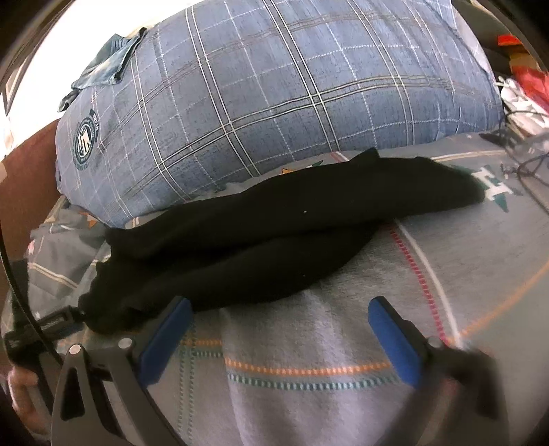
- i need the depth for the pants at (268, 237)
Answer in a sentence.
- The pants at (268, 237) sits about 156 mm away.
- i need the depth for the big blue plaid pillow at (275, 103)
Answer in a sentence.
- The big blue plaid pillow at (275, 103) sits about 304 mm away.
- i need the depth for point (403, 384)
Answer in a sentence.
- Point (403, 384) sits about 81 mm away.
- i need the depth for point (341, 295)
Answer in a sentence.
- Point (341, 295) sits about 136 mm away.
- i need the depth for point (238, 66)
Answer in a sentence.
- Point (238, 66) sits about 277 mm away.
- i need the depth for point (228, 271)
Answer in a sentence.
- Point (228, 271) sits about 146 mm away.
